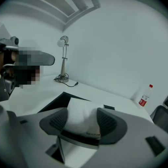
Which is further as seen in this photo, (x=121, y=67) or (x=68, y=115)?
(x=121, y=67)

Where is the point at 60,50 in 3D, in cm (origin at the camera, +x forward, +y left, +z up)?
(61.3, 35.3, 50.6)

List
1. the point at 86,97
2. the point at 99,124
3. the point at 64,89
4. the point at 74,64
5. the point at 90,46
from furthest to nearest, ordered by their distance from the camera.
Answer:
1. the point at 74,64
2. the point at 90,46
3. the point at 64,89
4. the point at 86,97
5. the point at 99,124

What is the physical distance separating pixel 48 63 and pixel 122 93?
1.991 feet

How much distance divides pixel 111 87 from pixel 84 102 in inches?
18.38

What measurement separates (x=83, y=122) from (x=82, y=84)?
0.47 meters

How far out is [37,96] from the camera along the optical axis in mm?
232

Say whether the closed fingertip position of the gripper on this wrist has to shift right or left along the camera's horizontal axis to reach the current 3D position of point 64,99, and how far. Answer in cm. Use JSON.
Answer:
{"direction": "left", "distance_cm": 6.3}

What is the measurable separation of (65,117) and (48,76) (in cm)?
68.1

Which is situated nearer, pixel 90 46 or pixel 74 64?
pixel 90 46

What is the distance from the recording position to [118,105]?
318mm

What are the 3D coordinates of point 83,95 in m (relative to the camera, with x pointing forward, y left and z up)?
(0.363, 0.001, -0.087)

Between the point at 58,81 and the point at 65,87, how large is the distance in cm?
12.7

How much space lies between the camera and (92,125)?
81 mm

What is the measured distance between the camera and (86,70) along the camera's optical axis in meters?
0.54

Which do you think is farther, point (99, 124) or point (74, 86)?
point (74, 86)

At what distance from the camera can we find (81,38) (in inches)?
17.78

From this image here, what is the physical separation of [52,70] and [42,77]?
20.6cm

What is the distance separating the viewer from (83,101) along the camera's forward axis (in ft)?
0.34

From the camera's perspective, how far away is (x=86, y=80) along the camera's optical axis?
1.864ft

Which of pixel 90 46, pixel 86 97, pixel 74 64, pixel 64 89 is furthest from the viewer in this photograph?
pixel 74 64

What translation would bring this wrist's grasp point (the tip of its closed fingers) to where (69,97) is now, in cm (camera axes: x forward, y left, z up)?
(7.2, 4.0, 0.0)

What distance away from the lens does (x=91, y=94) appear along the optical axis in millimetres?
400

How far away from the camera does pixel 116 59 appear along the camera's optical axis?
1.283 ft

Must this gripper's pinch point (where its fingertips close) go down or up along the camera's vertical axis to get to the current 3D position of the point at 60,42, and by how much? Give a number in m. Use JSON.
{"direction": "up", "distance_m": 0.308}

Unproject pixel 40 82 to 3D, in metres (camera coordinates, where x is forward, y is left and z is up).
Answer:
(0.393, 0.434, 0.017)

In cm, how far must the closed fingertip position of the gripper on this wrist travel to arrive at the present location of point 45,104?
22.1
